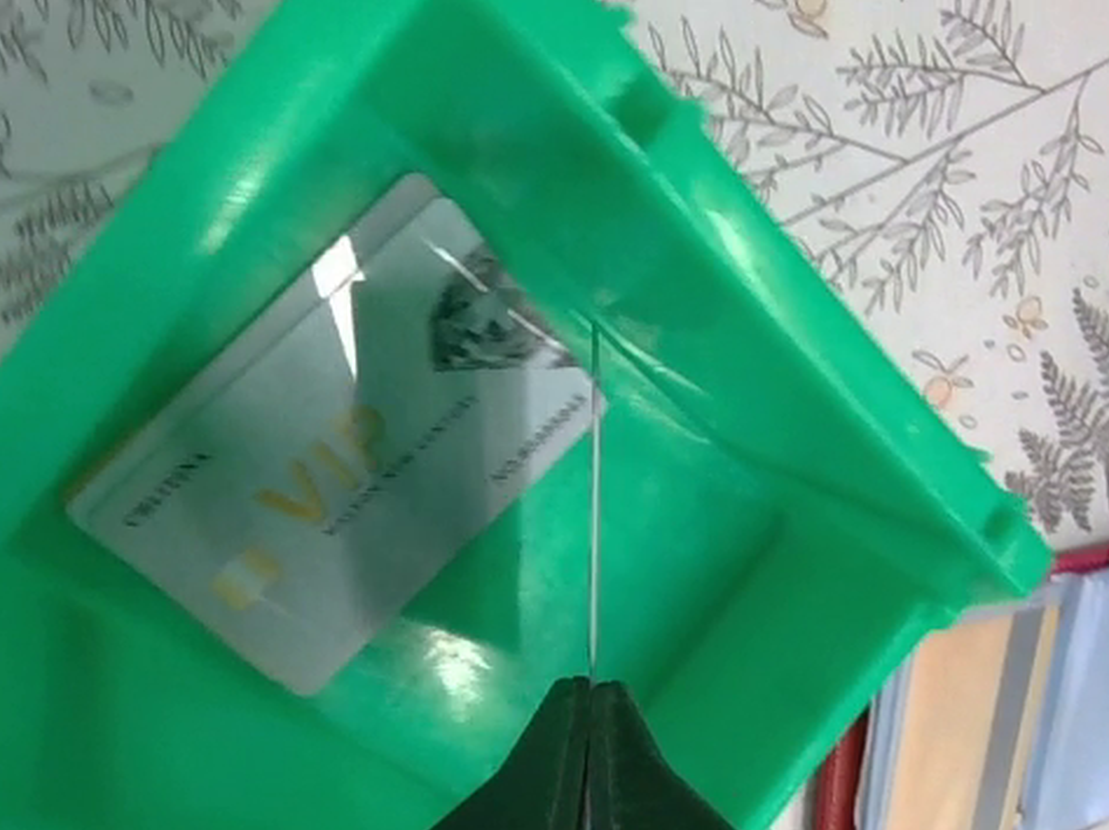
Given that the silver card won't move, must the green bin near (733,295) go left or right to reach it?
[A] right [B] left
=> [B]
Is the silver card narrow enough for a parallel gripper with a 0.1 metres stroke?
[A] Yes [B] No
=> [A]
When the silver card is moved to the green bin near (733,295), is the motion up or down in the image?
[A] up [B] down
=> [A]
